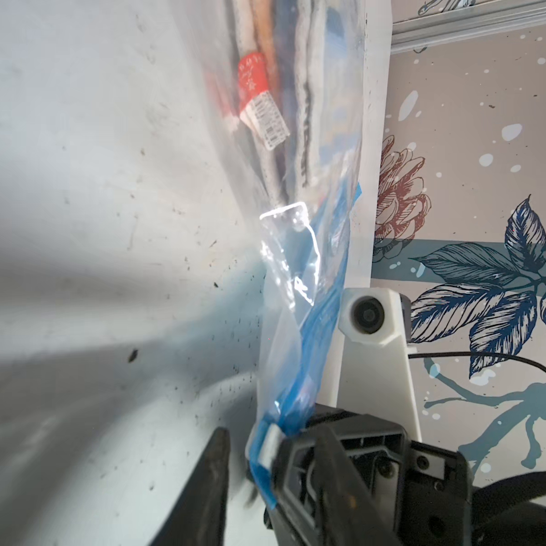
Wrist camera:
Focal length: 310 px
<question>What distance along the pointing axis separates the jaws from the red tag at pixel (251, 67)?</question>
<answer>81 millimeters</answer>
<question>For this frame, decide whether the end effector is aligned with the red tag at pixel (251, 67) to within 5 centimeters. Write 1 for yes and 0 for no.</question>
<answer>0</answer>
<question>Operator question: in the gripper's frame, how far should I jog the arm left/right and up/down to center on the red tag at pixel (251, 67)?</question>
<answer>left by 8 millimeters and up by 99 millimeters</answer>
